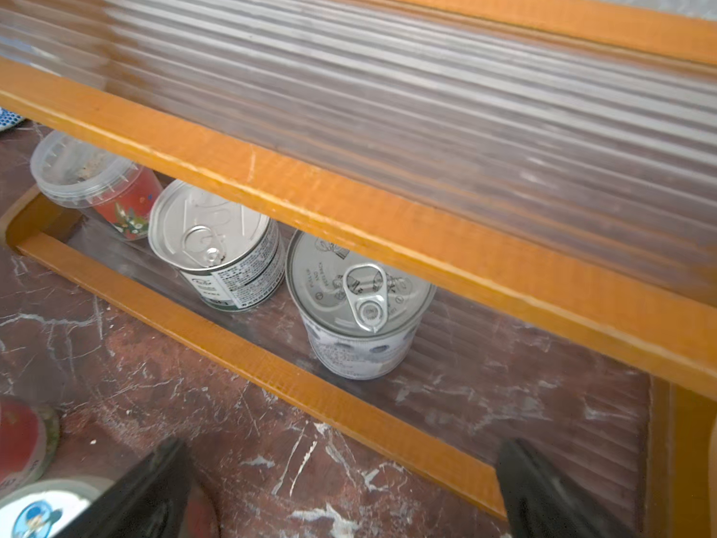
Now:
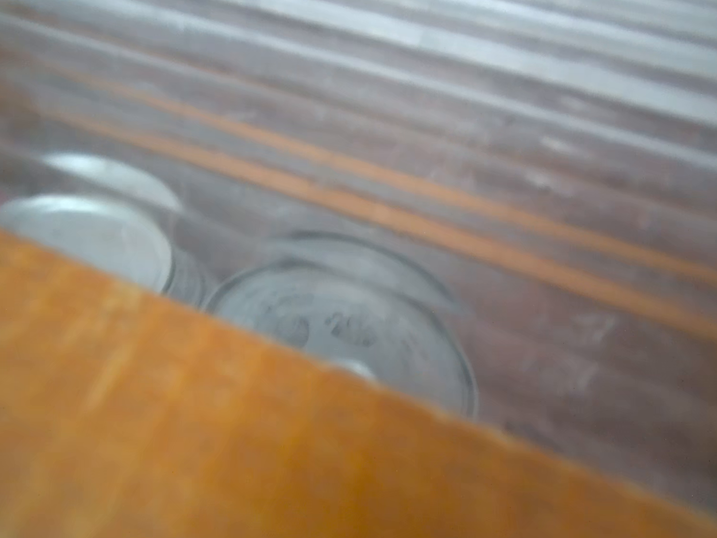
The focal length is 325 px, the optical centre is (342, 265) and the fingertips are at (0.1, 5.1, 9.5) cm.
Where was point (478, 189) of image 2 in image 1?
[476, 191]
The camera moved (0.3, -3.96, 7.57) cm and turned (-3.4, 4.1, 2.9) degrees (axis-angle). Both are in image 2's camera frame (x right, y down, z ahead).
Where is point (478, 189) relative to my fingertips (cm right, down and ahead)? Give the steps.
Same point in image 1: (476, 191)
Lens distortion: small
With the camera's turn undone = (476, 191) rotated by (3.4, -4.1, -2.9) degrees = (447, 167)
Shift in x = 447 - 478 = -31 px
Pixels from centre = 447 - 342 = 105 px
Depth = (focal length * move right - pixels from centre * move ahead) / shift = (325 * 0.3 - 105 * 7.57) / (-31) = (97.5 - 794.85) / (-31) = -697.35 / (-31) = 22.5 cm
Right of the camera ~ 9.4 cm
Down from the camera ~ -5.0 cm
Offset = (right, down, depth) - fingertips = (9.4, -5.0, 22.5) - (0.1, 5.1, 9.5) = (9.3, -10.1, 13.0) cm
Between the fingers? no
